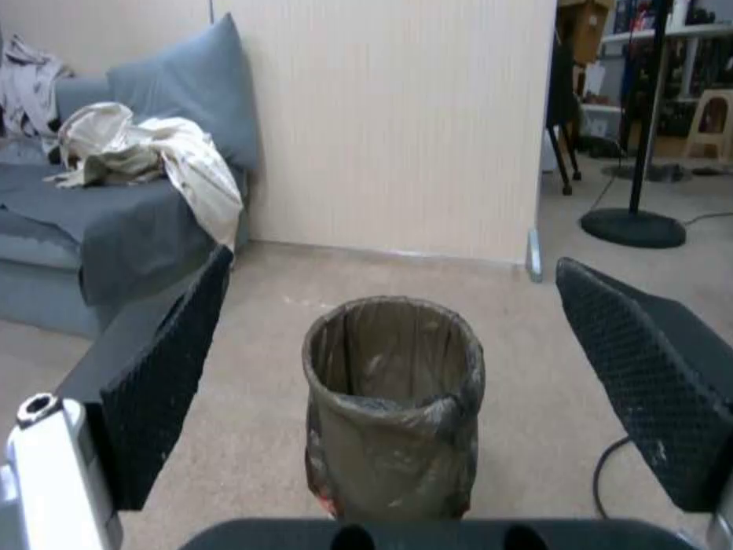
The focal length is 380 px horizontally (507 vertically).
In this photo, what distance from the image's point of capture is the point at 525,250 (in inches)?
55.59

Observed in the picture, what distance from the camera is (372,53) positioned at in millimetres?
1386

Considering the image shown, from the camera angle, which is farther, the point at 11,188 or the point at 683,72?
the point at 683,72

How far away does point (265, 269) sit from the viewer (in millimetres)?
1468

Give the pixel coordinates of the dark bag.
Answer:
(396, 403)

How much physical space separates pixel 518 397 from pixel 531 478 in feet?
0.658

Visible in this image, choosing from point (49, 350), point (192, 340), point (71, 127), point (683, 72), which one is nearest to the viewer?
point (192, 340)

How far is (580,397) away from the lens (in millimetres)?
832

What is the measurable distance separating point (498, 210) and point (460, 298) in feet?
1.136

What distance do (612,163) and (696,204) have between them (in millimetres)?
951

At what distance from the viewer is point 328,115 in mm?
1485

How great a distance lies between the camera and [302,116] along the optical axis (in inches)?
59.58

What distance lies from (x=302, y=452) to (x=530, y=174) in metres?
1.060

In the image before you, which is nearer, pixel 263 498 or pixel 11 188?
pixel 263 498

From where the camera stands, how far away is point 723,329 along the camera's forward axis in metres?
1.052

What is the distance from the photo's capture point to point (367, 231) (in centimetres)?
156.1

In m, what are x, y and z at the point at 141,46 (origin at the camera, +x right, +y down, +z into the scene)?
(-0.952, -0.725, 1.603)

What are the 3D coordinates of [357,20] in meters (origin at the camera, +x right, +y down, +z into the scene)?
(-0.035, -0.688, 1.372)
